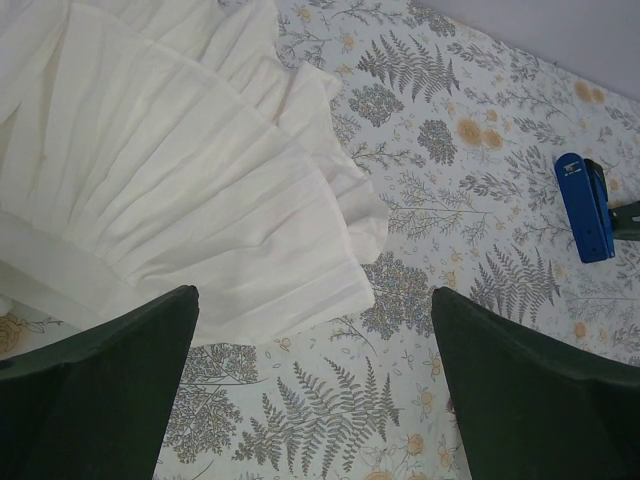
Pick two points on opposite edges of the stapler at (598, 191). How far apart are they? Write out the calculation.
True size ≈ 12.8 cm
Edges: (589, 159), (614, 247)
Size in the image = sqrt((614 - 589)^2 + (247 - 159)^2) = 91 px
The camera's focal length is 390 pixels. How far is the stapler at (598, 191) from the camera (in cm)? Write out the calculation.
Distance = focal length * true size / size in the image = 390 * 12.8 / 91 = 54.9 cm
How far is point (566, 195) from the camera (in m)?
0.542
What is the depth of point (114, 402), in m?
0.091
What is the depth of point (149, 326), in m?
0.109
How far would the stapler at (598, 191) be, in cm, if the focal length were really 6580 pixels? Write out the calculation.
Distance = focal length * true size / size in the image = 6580 * 12.8 / 91 = 925.5 cm
